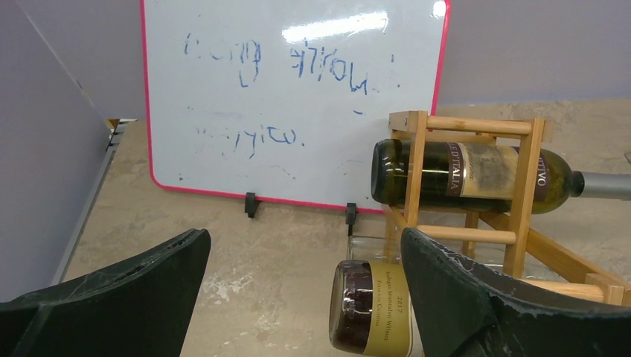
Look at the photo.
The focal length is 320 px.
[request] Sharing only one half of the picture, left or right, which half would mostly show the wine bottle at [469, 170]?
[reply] right
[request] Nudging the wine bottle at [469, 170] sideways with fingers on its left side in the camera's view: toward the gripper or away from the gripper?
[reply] away from the gripper
